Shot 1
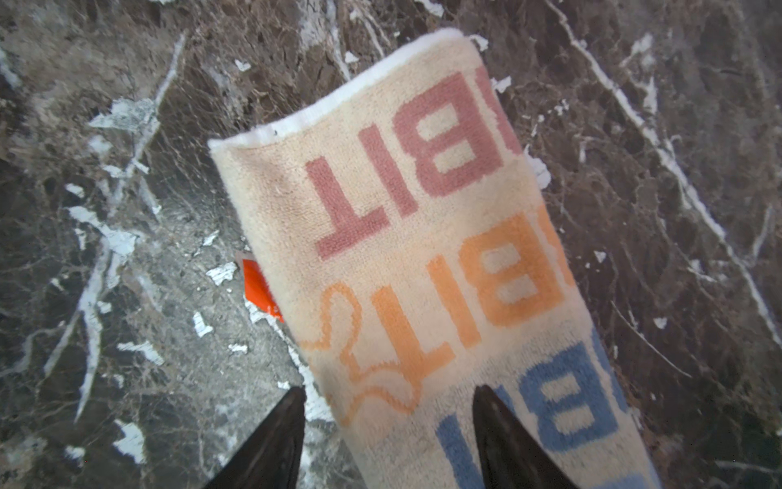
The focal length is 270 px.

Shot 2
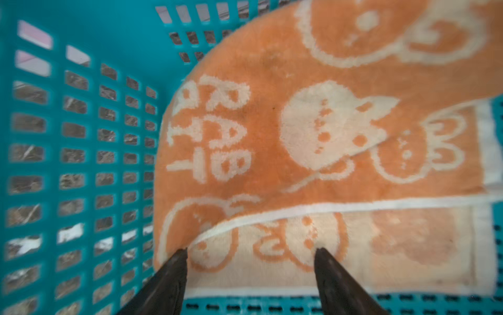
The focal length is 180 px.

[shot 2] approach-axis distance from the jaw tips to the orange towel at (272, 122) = 3.4cm.
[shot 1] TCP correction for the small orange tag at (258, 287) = 5.4cm to the left; 2.0cm up.
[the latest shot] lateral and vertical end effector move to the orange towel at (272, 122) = 1.4cm to the right; 5.9cm up.
